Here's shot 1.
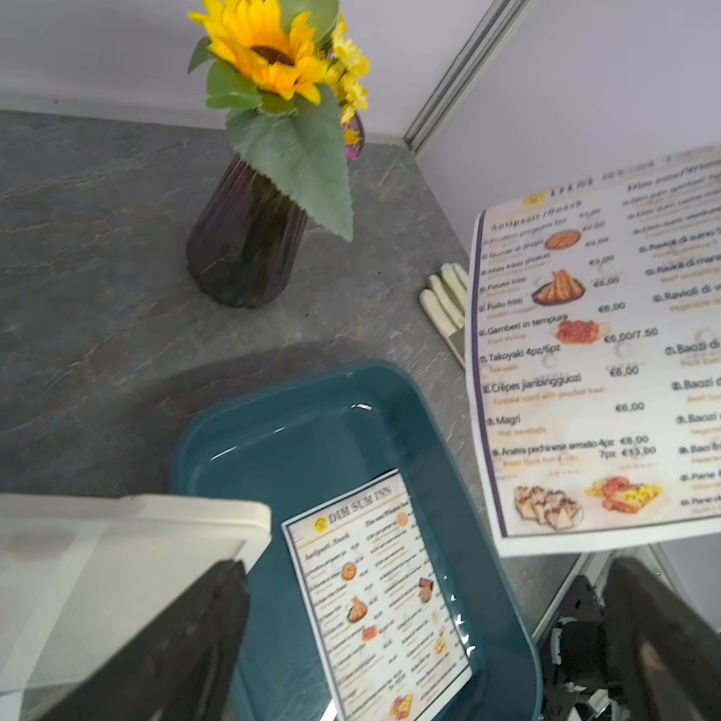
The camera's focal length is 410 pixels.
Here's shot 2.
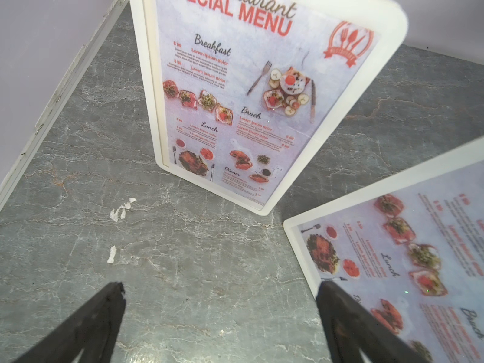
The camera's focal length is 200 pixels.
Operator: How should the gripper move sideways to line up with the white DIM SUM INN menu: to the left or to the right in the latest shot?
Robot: Right.
